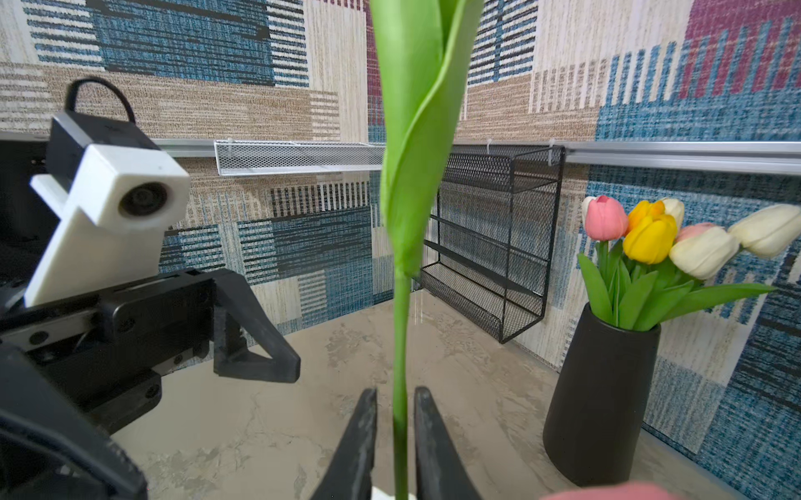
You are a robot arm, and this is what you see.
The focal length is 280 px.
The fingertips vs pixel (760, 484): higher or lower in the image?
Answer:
Higher.
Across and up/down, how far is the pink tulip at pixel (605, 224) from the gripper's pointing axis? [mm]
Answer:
Right 218 mm / down 24 mm.
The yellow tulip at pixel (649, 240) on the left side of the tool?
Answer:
No.
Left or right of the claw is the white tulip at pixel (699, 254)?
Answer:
Right.
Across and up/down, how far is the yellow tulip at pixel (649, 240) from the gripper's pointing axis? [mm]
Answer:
Right 236 mm / down 25 mm.
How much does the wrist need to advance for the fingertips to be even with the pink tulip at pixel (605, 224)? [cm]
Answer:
About 20.5 cm.
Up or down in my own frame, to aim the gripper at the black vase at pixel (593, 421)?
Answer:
Down.
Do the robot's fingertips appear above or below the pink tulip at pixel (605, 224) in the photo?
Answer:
Below.
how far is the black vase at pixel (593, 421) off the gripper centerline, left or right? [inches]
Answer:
Right 9.2 in.
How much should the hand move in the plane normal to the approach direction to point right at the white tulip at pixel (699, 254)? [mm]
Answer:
Right 262 mm / down 26 mm.
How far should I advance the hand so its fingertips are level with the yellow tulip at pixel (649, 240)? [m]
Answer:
About 0.170 m.
